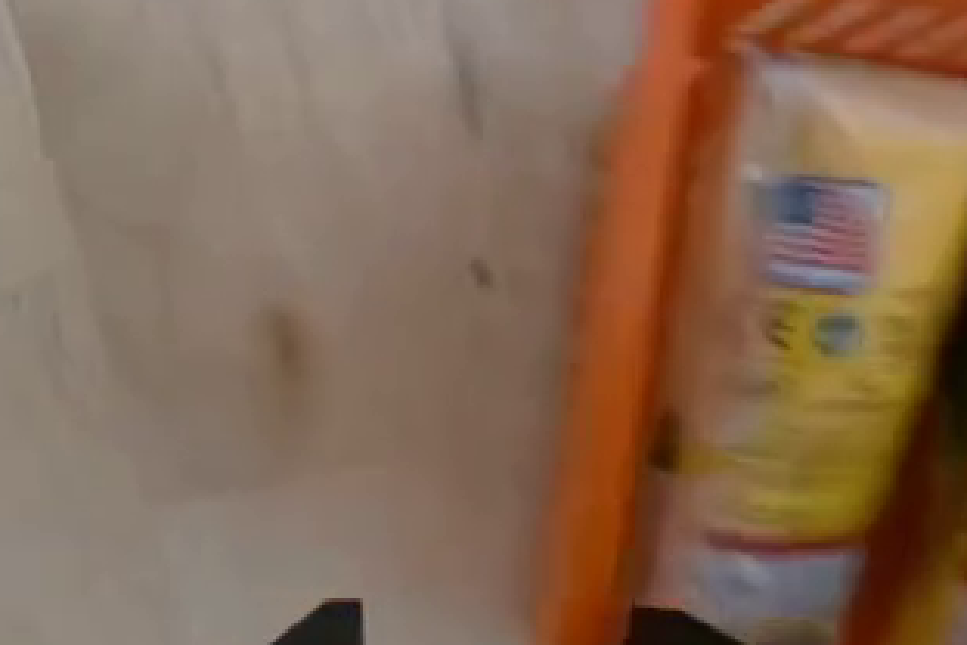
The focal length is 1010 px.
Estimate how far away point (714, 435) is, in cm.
12.1
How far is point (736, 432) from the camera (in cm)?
12.0
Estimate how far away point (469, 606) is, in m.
0.169
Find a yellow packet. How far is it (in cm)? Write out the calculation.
Pixel: (844, 203)
Opposite edges: (689, 303), (924, 384)
Size in pixels = sqrt((924 - 689)**2 + (384 - 303)**2) = 249 px
True size ~ 3.0 cm
Depth = focal length * true size / size in pixels = 1010 * 3.0 / 249 = 12.2 cm
